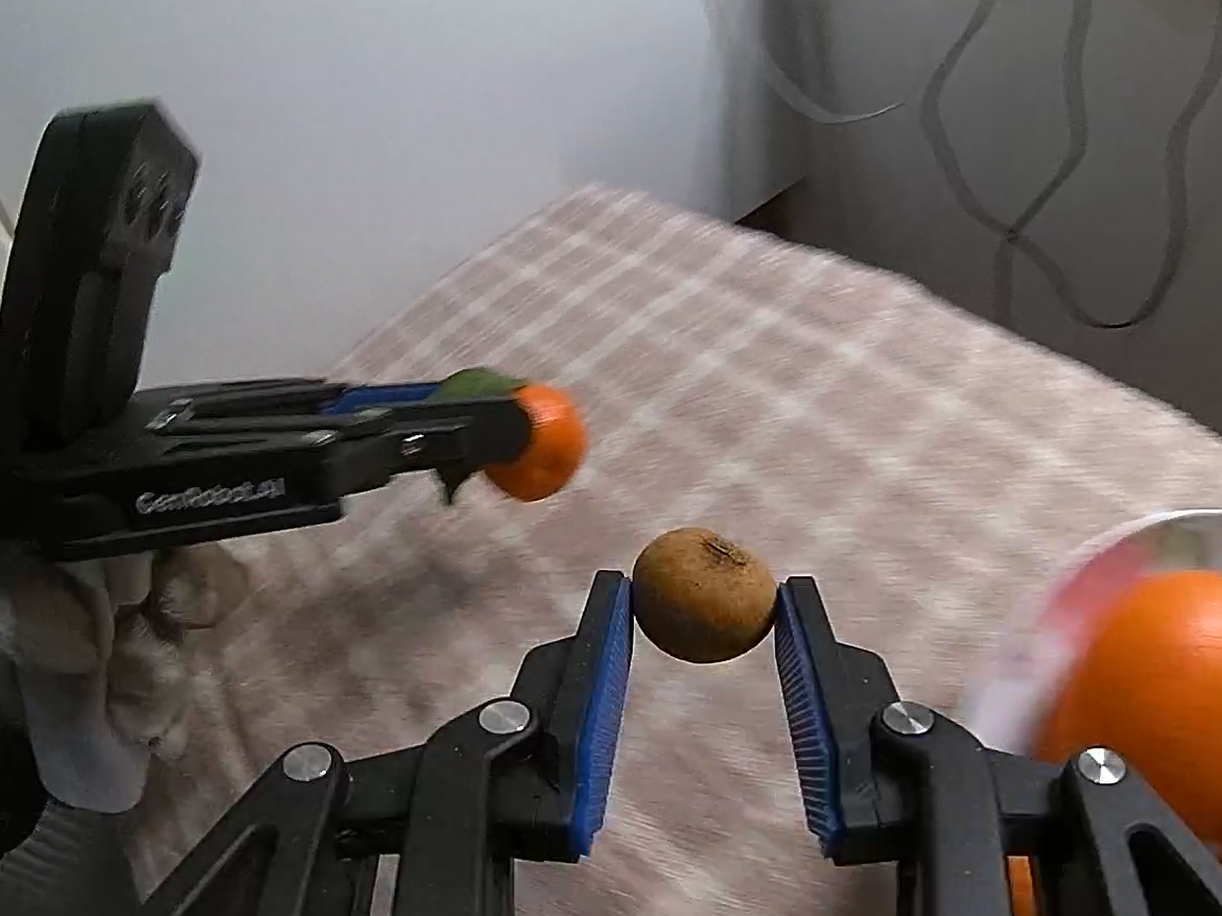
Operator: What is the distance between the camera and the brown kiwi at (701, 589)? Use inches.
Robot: 4.4
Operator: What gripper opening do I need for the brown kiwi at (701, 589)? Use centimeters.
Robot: 2.6
